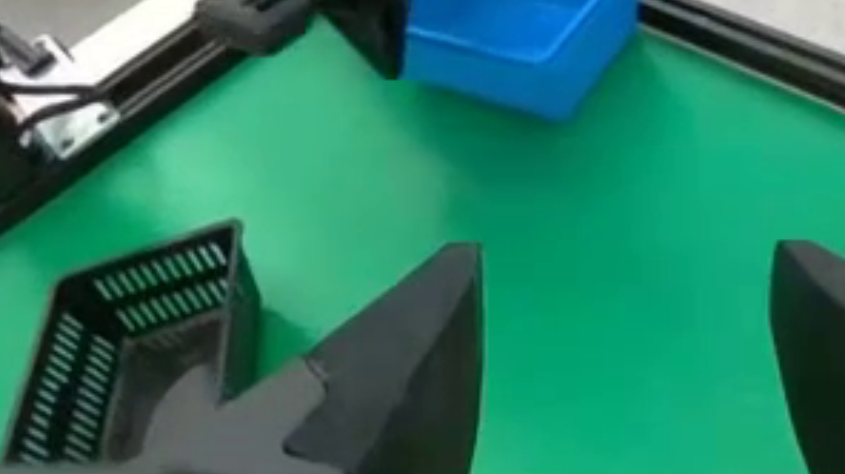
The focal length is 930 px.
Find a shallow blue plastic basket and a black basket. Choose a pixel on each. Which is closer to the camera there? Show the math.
Shallow blue plastic basket: at (498, 12), depth ≈ 63.8 cm
Black basket: at (144, 358), depth ≈ 51.2 cm
Comparison: 51.2 < 63.8
Closer: black basket
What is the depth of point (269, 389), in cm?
6.8
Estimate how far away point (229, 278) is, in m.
0.46
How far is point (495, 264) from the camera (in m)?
0.49
